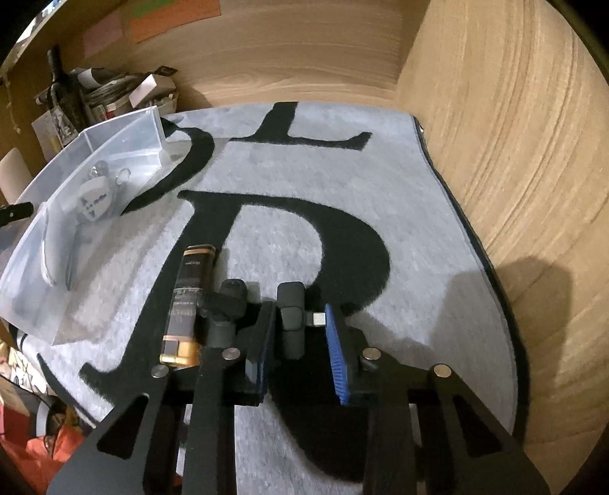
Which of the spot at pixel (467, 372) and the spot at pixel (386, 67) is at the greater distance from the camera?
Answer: the spot at pixel (386, 67)
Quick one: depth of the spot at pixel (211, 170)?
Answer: about 22.5 centimeters
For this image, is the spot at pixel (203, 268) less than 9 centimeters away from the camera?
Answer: no
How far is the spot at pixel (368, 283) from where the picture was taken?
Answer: about 13.8 centimeters
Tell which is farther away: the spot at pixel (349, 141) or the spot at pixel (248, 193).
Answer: the spot at pixel (349, 141)
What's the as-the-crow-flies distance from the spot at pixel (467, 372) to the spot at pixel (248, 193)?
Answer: about 20.9 centimeters
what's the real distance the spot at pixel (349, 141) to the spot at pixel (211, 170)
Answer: about 16.2 centimeters
